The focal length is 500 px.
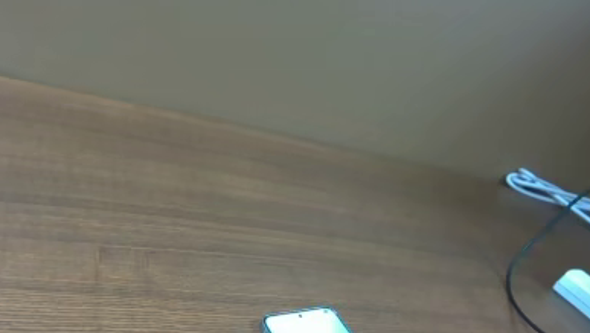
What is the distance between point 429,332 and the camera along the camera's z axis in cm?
44.2

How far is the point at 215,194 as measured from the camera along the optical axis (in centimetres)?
49.5

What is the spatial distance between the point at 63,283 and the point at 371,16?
508 millimetres

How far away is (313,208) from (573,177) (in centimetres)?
65.7

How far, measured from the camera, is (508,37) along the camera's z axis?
0.757 meters

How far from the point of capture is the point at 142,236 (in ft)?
1.289

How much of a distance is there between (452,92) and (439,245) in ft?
0.905

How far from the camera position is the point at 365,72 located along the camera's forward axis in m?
0.705

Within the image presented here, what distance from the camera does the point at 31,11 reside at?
19.96 inches

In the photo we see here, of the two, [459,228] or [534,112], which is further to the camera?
[534,112]

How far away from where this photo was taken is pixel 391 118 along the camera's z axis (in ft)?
2.508

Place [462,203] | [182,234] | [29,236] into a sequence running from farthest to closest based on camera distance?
[462,203] > [182,234] > [29,236]

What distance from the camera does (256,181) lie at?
1.829 ft

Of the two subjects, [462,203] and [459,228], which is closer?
[459,228]

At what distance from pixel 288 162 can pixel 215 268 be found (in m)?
0.259

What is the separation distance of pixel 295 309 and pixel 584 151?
2.534 ft

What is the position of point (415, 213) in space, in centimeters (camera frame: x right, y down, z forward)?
(15.0, 6.0, 65.2)

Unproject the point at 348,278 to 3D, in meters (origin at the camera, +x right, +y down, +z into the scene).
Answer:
(0.048, 0.103, 0.461)

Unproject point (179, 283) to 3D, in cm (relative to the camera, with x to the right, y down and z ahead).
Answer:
(-8.8, 8.8, 36.3)

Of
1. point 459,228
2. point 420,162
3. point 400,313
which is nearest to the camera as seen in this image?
point 400,313

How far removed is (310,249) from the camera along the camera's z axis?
478mm

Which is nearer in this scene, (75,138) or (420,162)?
(75,138)

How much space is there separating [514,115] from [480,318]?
45.3 cm
